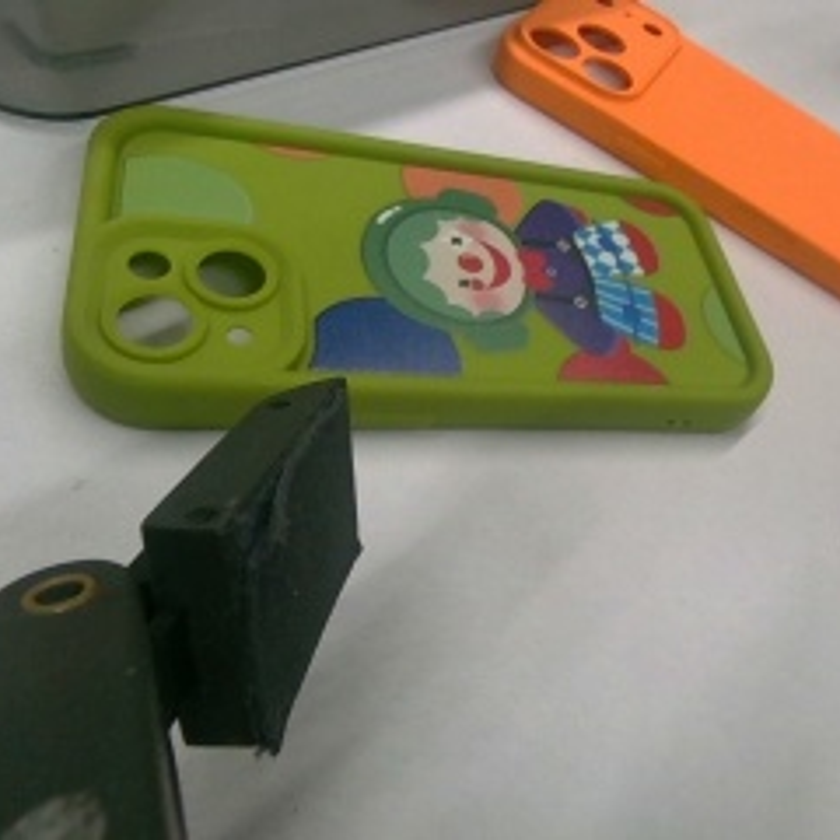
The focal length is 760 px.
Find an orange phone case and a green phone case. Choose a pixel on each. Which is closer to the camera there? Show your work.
Orange phone case: pixel (596, 61), depth ≈ 23.9 cm
Green phone case: pixel (509, 288), depth ≈ 17.3 cm
Depths: 17.3 < 23.9
Answer: green phone case
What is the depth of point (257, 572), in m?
0.068
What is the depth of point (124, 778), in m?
0.045
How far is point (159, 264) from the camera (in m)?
0.145
